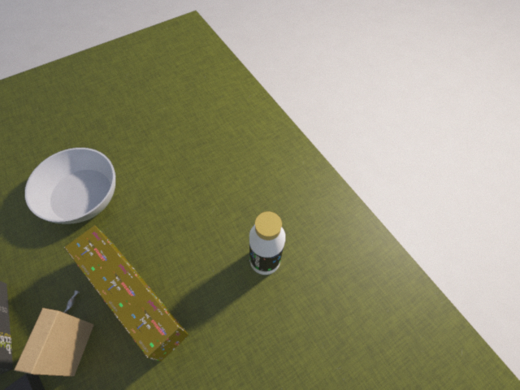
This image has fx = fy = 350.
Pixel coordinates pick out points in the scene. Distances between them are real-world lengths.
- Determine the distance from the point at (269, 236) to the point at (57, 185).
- 15 inches.
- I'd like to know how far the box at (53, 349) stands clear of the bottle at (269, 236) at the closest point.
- 9 inches.
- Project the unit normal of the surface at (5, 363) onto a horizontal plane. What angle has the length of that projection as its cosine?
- 0°.
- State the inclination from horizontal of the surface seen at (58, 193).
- 0°.
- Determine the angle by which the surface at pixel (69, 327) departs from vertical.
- 0°.
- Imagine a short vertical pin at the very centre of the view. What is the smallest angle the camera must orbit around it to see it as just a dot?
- 29°.
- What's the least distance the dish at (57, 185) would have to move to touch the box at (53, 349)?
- 5 inches.
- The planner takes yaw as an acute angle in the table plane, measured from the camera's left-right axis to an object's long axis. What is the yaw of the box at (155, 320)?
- 45°.
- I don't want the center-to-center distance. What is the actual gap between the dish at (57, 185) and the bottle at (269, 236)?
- 9 inches.
